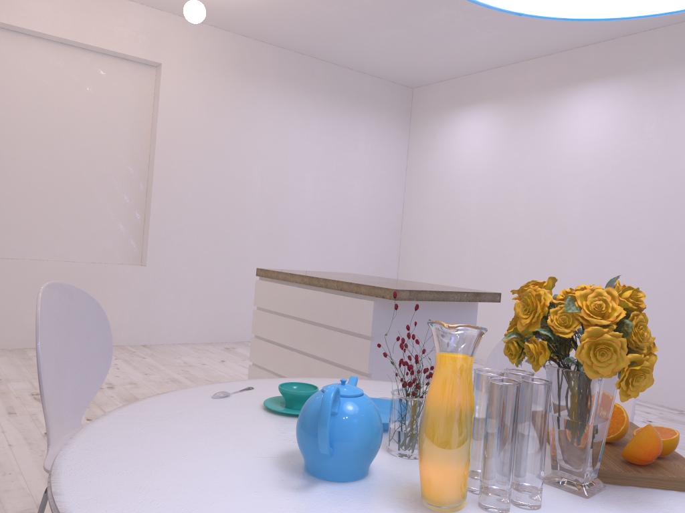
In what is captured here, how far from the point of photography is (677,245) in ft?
14.6

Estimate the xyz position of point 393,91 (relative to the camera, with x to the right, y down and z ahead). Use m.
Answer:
(0.57, -1.88, 6.75)

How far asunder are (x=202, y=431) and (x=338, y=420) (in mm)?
326

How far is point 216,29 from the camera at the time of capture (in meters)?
5.46

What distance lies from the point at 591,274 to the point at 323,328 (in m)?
3.15

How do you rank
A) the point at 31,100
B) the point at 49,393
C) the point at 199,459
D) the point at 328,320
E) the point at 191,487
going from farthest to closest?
the point at 31,100
the point at 328,320
the point at 49,393
the point at 199,459
the point at 191,487

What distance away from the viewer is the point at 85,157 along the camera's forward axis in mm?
4987

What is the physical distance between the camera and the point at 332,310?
2.70m

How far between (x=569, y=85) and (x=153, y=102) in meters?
3.71

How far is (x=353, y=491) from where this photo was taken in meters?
0.87

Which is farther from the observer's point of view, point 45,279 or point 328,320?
point 45,279

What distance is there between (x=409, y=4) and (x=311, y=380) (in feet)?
12.7

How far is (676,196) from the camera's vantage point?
449 centimetres

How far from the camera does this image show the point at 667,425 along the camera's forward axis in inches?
154

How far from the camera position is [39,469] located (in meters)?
2.39

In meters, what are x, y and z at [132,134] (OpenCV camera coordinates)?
(-1.84, -1.07, 5.20)

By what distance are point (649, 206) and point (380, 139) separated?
298cm

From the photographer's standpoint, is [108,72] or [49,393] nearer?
[49,393]

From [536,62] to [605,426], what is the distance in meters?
5.27

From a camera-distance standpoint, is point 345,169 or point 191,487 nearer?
point 191,487

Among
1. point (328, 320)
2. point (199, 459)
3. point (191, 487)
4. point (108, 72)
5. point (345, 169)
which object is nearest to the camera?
point (191, 487)

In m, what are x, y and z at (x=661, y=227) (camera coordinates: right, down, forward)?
(2.46, -0.22, 4.57)

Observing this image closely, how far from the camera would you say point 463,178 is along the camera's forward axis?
20.4 feet
